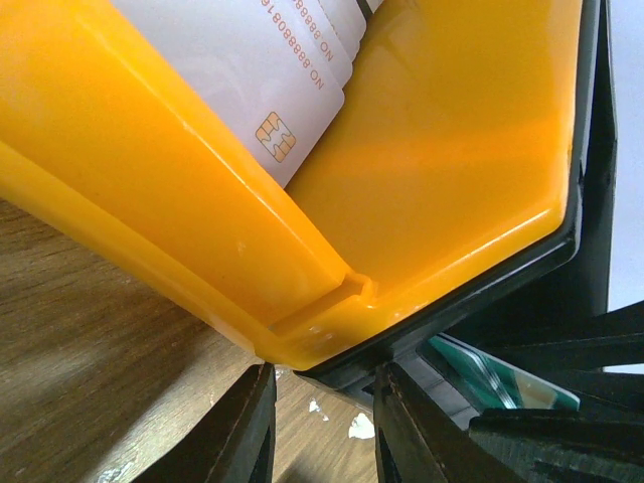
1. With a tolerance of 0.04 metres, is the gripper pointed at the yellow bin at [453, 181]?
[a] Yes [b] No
b
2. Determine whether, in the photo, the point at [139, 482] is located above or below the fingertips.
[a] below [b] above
a
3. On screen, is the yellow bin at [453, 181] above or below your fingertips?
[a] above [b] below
a
